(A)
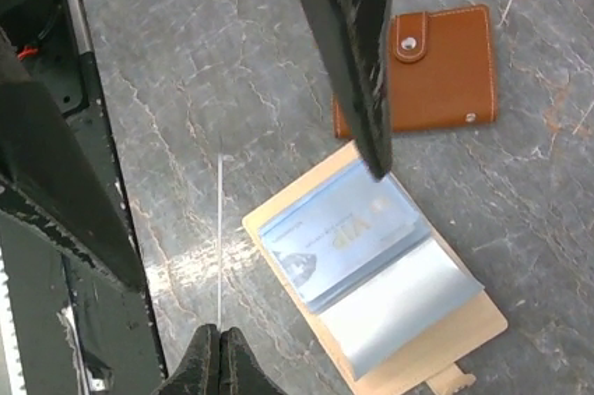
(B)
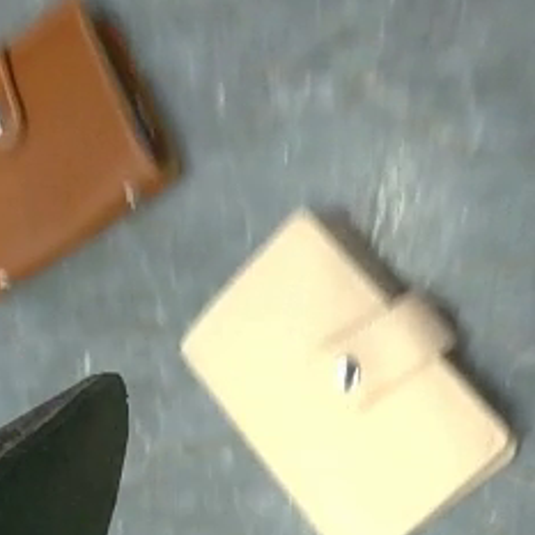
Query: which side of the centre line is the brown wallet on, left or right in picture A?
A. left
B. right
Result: B. right
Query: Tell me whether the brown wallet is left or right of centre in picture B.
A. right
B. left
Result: B. left
